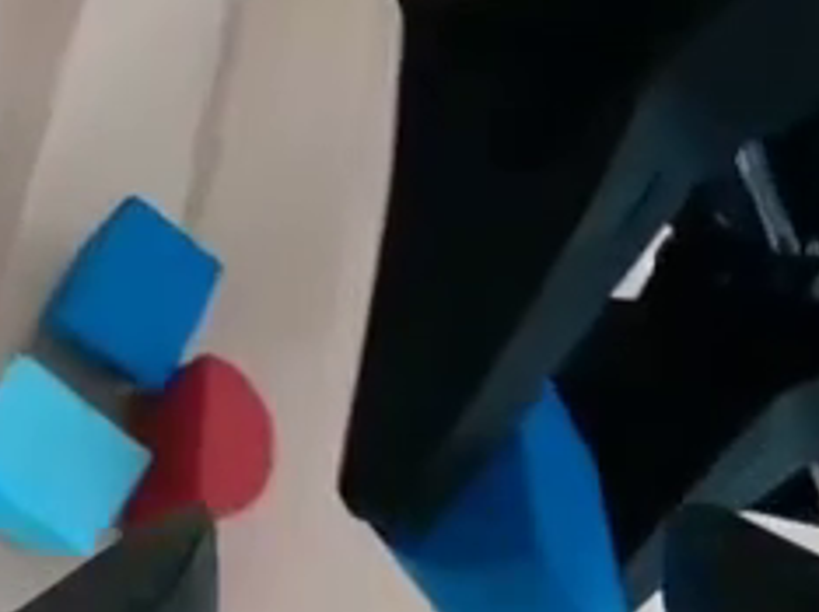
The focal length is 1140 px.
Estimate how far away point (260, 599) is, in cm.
28.0
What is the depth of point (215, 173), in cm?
31.4
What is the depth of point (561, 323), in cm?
12.8
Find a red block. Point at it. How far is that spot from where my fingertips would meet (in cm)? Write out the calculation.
Where the fingertips would meet: at (434, 544), depth ≈ 10.9 cm
Red block: at (204, 421), depth ≈ 25.4 cm
Ahead = object depth - fingertip depth = 25.4 - 10.9 = 14.5 cm
Right of the fingertips ≈ -3.7 cm
Down from the fingertips ≈ -0.3 cm
Straight-line distance = √(ahead² + right² + down²) = √(14.5² + (-3.7)² + (-0.3)²) = 15.0 cm
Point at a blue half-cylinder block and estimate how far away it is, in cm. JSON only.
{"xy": [509, 561], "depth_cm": 12.4}
